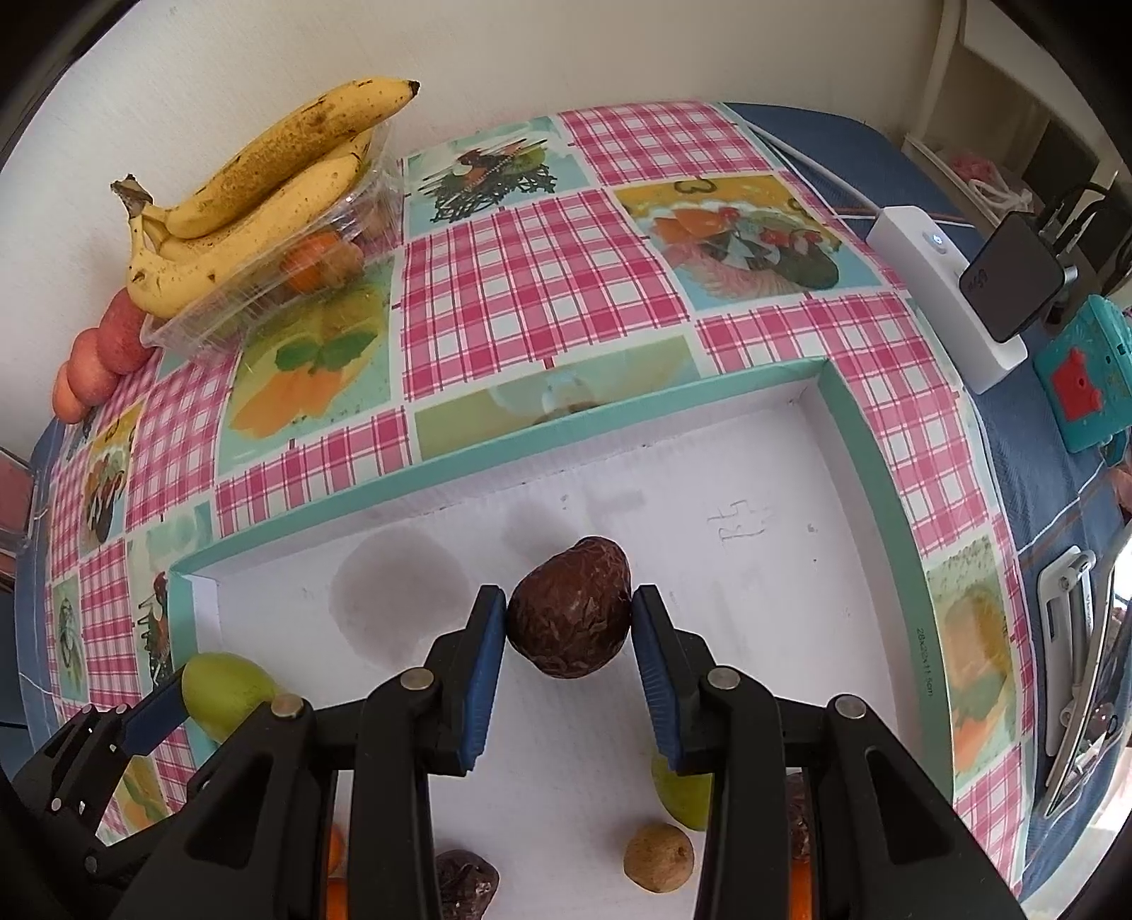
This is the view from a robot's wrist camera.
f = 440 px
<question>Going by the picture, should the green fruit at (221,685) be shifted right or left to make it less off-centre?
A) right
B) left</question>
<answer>A) right</answer>
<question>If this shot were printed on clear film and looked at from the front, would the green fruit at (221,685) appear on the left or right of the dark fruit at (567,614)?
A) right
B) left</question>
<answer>B) left</answer>
